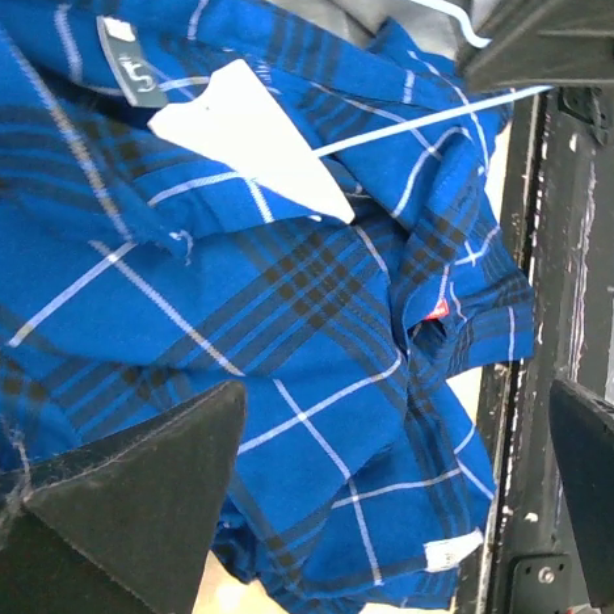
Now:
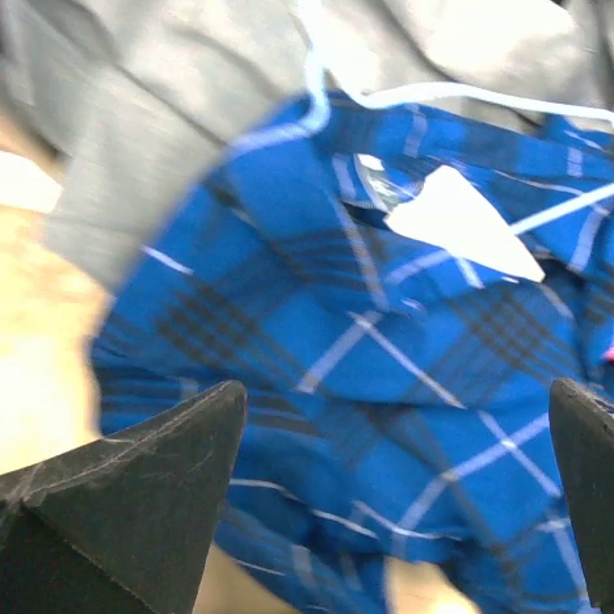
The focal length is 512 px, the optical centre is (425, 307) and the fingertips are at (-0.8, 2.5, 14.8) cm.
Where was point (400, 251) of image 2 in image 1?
[165, 162]
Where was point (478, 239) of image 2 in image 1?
[274, 161]
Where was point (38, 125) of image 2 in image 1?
out of view
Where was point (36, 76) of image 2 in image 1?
out of view
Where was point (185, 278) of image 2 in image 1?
out of view
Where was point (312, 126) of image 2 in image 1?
out of view
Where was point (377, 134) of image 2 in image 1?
out of view
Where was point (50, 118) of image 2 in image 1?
out of view
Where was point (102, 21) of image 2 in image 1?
out of view
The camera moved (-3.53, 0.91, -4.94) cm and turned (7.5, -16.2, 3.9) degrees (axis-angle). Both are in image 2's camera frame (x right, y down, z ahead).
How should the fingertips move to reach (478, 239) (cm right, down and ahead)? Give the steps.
In image 1: (274, 161)
Lens distortion: small
Without the rotation = (274, 161) rotated by (-7.5, 16.2, -3.9) degrees = (418, 241)
Parallax in x = 418 - 478 = -60 px
Pixels from centre = 418 - 425 = -7 px
Depth = (focal length * move right - pixels from centre * move ahead) / parallax = (512 * (-3.53) - (-7) * (-4.94)) / (-60) = (-1807.36 - 34.58) / (-60) = -1841.94 / (-60) = 30.7 cm
Right of the camera = (x - centre x) * depth / focal length = (478 - 425) * 30.7 / 512 = 3.2 cm
Down from the camera = (y - centre y) * depth / focal length = (239 - 307) * 30.7 / 512 = -4.1 cm
From the fingertips = (right, down, depth) - fingertips = (3.2, -4.1, 30.7) - (-0.8, 2.5, 14.8) = (4.0, -6.6, 15.9) cm
Would the fingertips close on that exact spot? no
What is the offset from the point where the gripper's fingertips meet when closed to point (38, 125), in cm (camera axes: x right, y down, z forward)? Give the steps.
In image 1: out of view, so can't triangulate
Estimated depth: about 23.1 cm
Right of the camera: about -17.7 cm
Down from the camera: about -8.3 cm
From the fingertips = (right, down, depth) - fingertips = (-17.7, -8.3, 23.1) - (-0.8, 2.5, 14.8) = (-16.9, -10.8, 8.3) cm
Would the fingertips close on that exact spot? no
